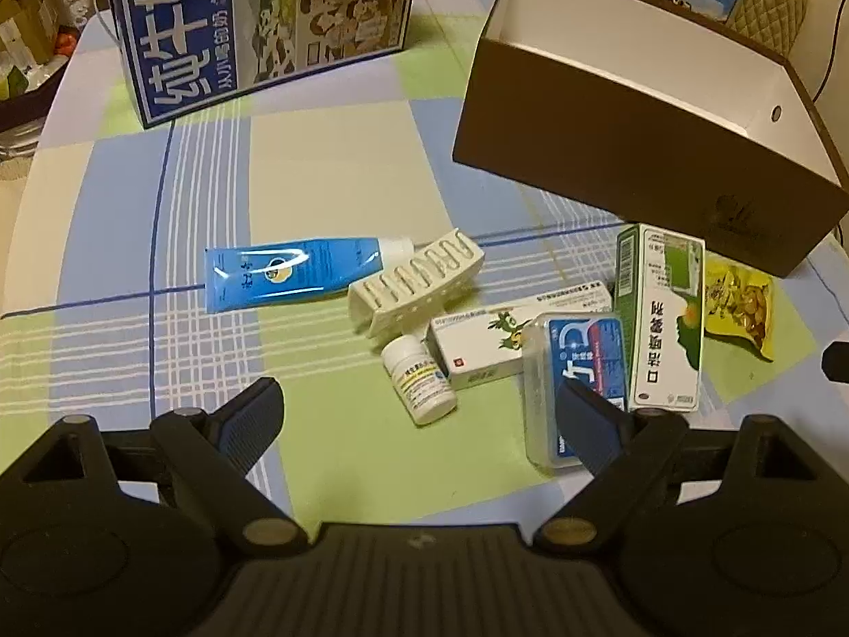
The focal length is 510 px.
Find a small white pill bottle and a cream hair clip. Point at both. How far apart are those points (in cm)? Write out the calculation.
Small white pill bottle: at (422, 379), depth ~ 27.7 cm
Cream hair clip: at (416, 282), depth ~ 29.9 cm
Offset in the image plane ~ 5.3 cm
Depth offset = 29.9 - 27.7 = 2.2 cm
Distance = sqrt(offset in the image plane**2 + depth offset**2) = sqrt(5.3**2 + 2.2**2) = 5.7 cm
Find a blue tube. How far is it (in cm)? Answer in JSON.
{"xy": [290, 271], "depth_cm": 33.0}
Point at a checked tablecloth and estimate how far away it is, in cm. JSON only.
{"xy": [322, 155], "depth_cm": 40.8}
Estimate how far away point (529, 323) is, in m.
0.290
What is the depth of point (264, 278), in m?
0.327
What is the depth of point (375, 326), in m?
0.284
